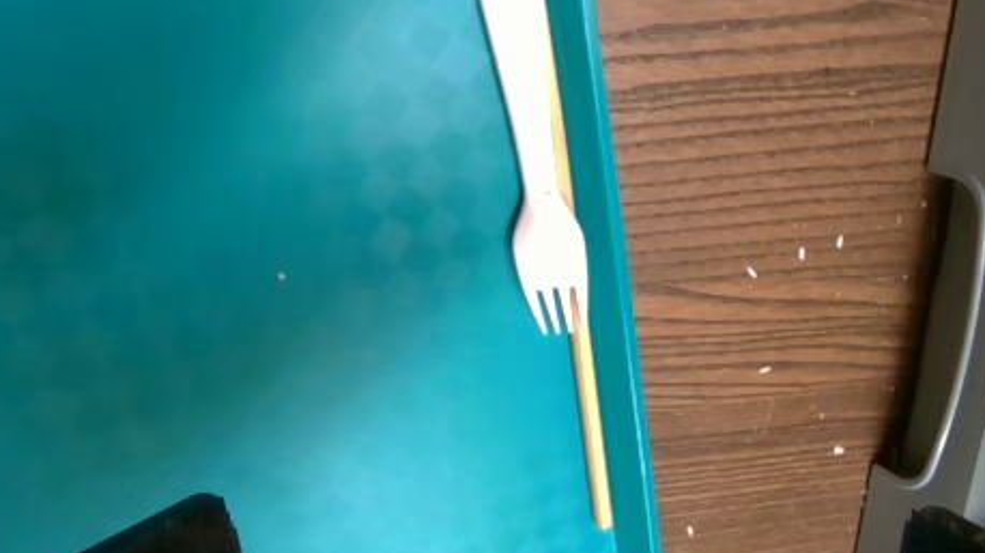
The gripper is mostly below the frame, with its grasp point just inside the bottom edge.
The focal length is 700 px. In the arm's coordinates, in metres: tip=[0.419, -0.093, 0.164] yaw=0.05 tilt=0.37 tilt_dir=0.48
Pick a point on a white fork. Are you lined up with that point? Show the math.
White fork: at (555, 227)
Going straight down, the gripper lands at: (408, 246)
Offset right in the picture: about 0.049 m
Offset up in the picture: about 0.007 m
Picture right, in the arm's axes = (cos(yaw), sin(yaw)) = (cos(0.05), sin(0.05)) = (0.999, 0.050)
Picture up, in the arm's axes = (-sin(yaw), cos(yaw)) = (-0.050, 0.999)
Move = offset right * picture right + offset up * picture up = 0.049 * (0.999, 0.050) + 0.007 * (-0.050, 0.999) = (0.049, 0.009) m
Target = tip + move = (0.419, -0.093) + (0.049, 0.009) = (0.468, -0.084) m
Length of the move = sqrt(0.049^2 + 0.009^2) = 0.050 m
Lined up (within 0.02 m)? 0.050 >= 0.02, so no
